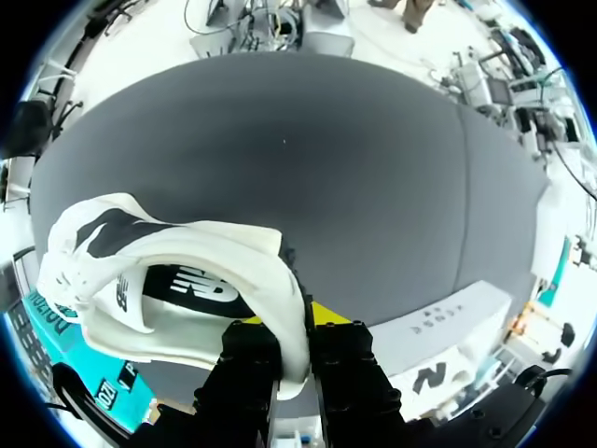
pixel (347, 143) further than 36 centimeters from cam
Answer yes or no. no
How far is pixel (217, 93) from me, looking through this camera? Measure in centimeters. approximately 18.7 centimeters
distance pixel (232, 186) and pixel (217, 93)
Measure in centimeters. approximately 12.5 centimeters
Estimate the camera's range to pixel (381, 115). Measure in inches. approximately 8.4 inches
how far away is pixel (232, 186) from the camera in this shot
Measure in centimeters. approximately 21.1 centimeters
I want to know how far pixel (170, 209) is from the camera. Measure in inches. approximately 8.1 inches
